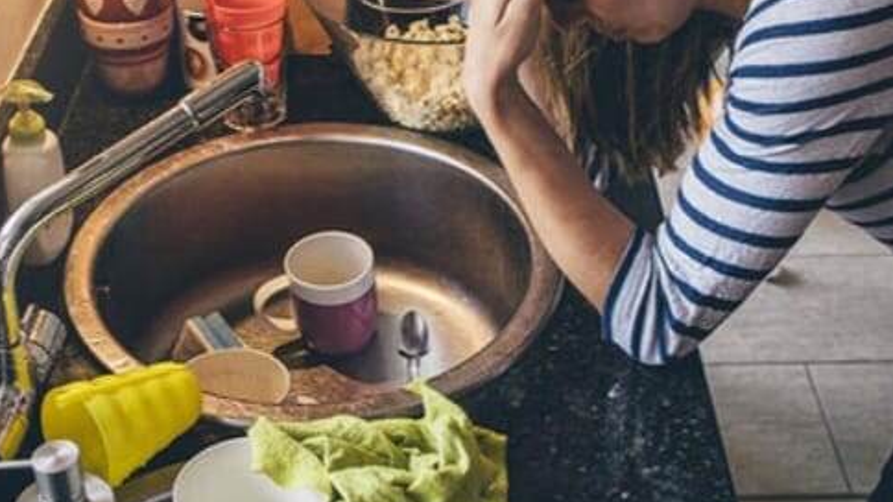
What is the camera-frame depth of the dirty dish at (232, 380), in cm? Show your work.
Opposite edges: (187, 364), (291, 383)
Real size across the line of sight ≈ 8.9 cm
Size in the image = √((291 - 187)² + (383 - 364)²) = 106 px
Focal length ≈ 1560 px
Distance from the camera = focal length × real size / size in the image = 1560 × 8.9 / 106 = 131.0 cm
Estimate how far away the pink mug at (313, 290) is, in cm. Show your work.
Opposite edges: (327, 230), (327, 357)
Real size across the line of sight ≈ 11.5 cm
Size in the image = 357 - 230 = 127 px
Distance from the camera = focal length × real size / size in the image = 1560 × 11.5 / 127 = 141.3 cm
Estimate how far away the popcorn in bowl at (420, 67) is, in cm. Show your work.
Opposite edges: (349, 57), (463, 57)
Real size across the line of sight ≈ 11.1 cm
Size in the image = 463 - 349 = 114 px
Distance from the camera = focal length × real size / size in the image = 1560 × 11.1 / 114 = 151.9 cm
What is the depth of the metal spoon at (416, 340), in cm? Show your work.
Opposite edges: (415, 309), (412, 380)
Real size across the line of sight ≈ 6.6 cm
Size in the image = √((415 - 412)² + (380 - 309)²) = 71 px
Distance from the camera = focal length × real size / size in the image = 1560 × 6.6 / 71 = 145.0 cm
